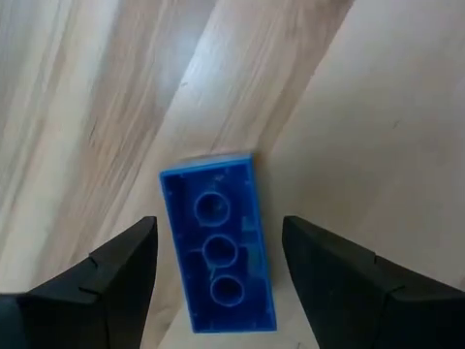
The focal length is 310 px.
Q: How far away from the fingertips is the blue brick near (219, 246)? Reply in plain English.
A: From the fingertips, the distance to the blue brick near (219, 246) comes to 0.015 metres.
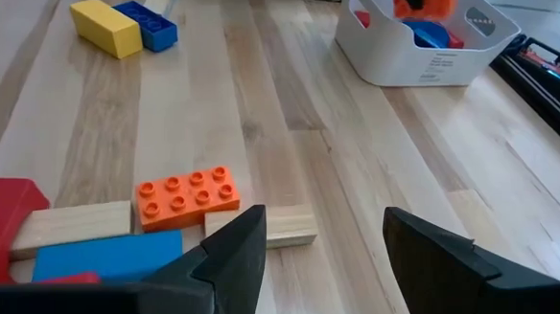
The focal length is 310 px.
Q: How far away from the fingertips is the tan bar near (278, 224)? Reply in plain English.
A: From the fingertips, the distance to the tan bar near (278, 224) comes to 0.110 metres.
